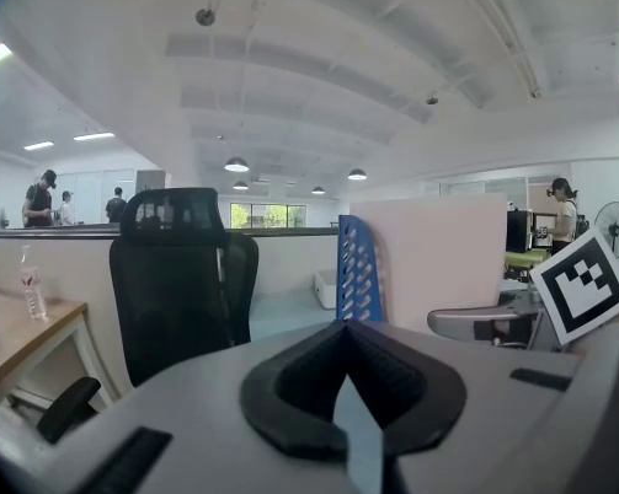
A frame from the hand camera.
(1) Tell me the distance from the camera to the holder at (357, 270).
Solution: about 0.27 metres
(2) Based on this photo, what's the distance between the holder at (357, 270) and the point at (241, 215)?
Solution: about 6.01 metres
(3) what depth is the point at (334, 138) at
Solution: about 4.08 metres
